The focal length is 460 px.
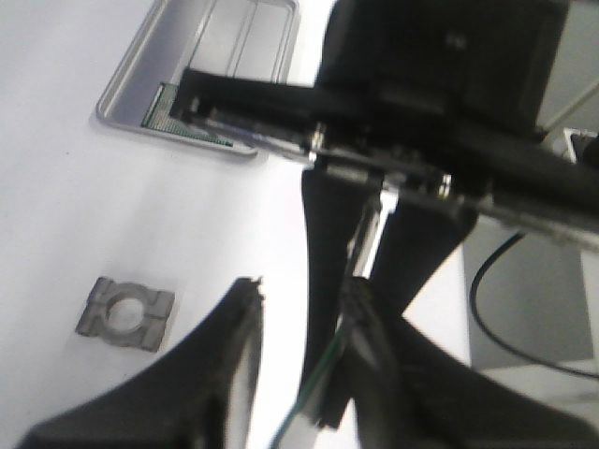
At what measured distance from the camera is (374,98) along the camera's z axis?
125 mm

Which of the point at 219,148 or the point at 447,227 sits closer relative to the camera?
the point at 447,227

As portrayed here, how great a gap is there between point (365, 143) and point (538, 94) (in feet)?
0.158

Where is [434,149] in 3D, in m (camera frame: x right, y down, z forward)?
(0.039, -0.016, 0.133)

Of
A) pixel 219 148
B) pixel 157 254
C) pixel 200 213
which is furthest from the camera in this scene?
pixel 219 148

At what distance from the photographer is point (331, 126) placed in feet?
0.462

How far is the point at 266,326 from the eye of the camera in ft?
1.023

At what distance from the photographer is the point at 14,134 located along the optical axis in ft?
1.169

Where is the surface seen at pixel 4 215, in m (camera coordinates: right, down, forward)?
(-0.203, 0.007, 0.320)

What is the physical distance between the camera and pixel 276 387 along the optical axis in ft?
0.959

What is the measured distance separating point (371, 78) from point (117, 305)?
24.5 cm

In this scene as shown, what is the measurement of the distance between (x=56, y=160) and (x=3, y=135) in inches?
1.81

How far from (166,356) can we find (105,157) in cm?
31.9

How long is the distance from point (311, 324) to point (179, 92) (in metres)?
0.085

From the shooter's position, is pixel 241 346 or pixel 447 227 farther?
pixel 447 227

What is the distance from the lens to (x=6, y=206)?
0.324 m

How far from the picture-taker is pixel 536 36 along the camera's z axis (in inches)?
4.73

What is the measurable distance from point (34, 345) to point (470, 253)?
0.337 m

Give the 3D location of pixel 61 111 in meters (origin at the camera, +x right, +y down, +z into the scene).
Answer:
(-0.193, -0.076, 0.376)

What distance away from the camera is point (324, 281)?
0.150m

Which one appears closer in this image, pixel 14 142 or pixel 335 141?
pixel 335 141

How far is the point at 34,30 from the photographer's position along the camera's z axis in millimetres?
418

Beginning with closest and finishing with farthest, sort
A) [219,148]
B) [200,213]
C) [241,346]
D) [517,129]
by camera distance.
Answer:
[241,346], [517,129], [200,213], [219,148]
